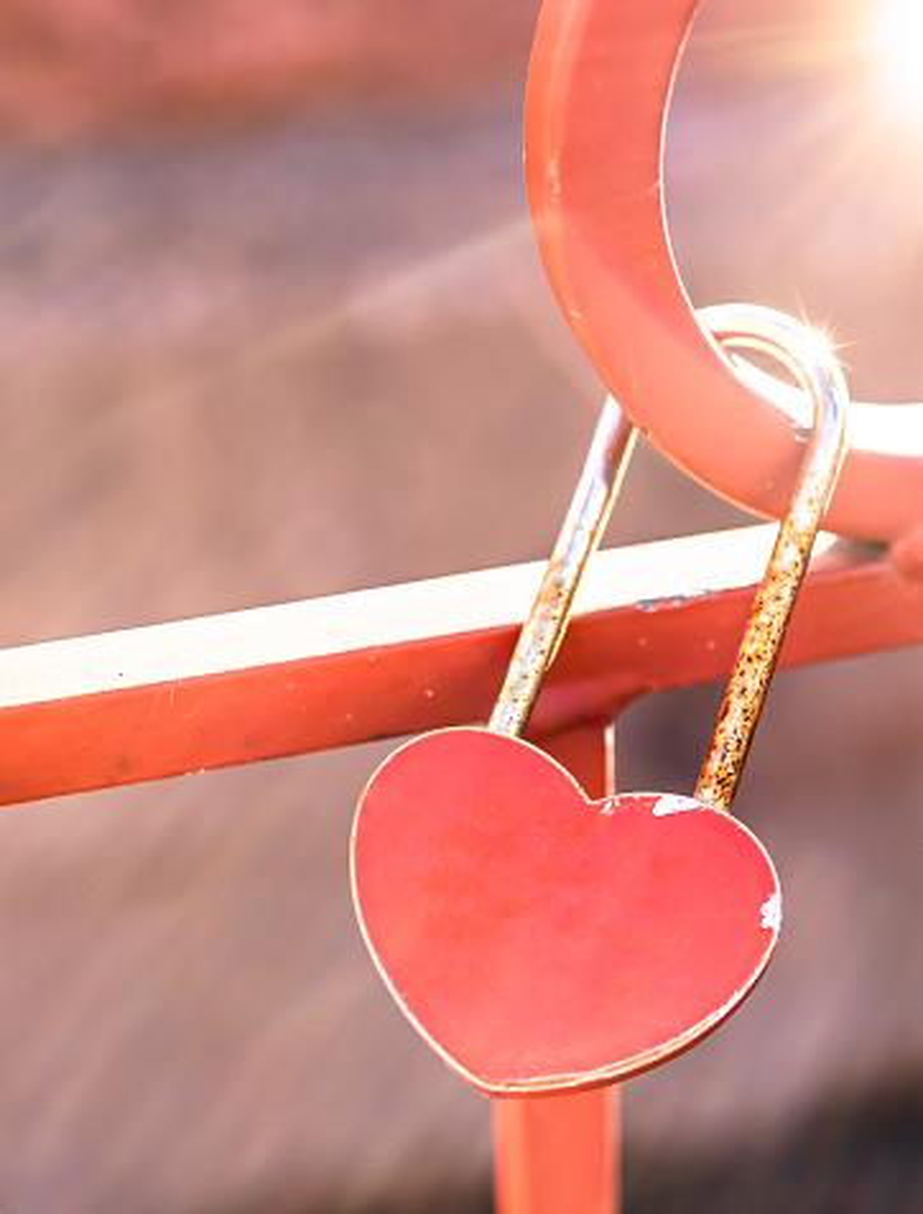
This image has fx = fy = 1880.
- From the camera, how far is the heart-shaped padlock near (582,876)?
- 20.6 cm
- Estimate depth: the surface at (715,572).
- 24.8 cm
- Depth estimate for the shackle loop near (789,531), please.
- 22.5 cm
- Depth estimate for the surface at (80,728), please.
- 22.4 cm
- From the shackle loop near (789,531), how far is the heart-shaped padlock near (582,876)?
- 5.0 cm
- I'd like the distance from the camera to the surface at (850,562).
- 25.1 cm
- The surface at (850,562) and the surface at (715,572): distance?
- 1.9 cm
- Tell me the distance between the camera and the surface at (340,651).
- 23.1 cm
